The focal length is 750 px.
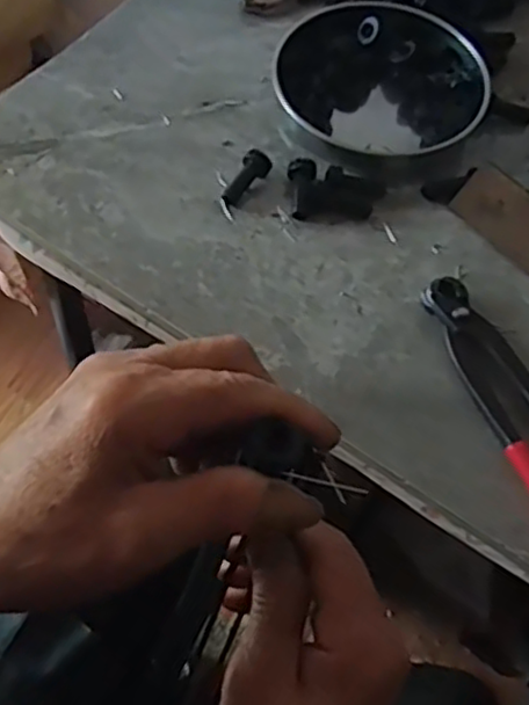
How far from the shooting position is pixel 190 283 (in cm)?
44.0

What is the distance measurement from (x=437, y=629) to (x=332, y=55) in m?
0.899

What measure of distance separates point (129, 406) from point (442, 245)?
11.73 inches

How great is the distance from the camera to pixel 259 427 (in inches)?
9.72

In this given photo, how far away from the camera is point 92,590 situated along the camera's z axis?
228 mm

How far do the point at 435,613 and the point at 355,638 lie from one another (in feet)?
3.085

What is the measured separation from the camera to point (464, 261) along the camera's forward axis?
466mm

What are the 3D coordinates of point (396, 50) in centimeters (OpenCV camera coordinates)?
(9.3, -21.4, 53.3)

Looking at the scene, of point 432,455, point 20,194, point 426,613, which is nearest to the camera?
point 432,455

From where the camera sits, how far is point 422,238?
472mm

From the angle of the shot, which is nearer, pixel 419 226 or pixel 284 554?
pixel 284 554

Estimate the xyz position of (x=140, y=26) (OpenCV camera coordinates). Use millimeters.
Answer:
(-92, -243, 549)

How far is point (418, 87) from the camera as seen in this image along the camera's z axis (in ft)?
1.704

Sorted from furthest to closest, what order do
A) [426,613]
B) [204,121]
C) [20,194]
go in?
[426,613]
[204,121]
[20,194]

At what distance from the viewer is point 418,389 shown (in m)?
0.418

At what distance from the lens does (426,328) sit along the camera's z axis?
436mm

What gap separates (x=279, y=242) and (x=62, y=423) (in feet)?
0.847

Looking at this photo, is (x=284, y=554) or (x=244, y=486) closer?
(x=244, y=486)

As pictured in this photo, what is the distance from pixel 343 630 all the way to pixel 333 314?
20.4 cm

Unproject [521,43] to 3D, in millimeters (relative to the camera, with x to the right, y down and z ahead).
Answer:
(194, -234, 574)

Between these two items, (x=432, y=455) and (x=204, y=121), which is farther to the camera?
(x=204, y=121)

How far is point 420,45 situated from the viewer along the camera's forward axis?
52.8cm

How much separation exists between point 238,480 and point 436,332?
228mm
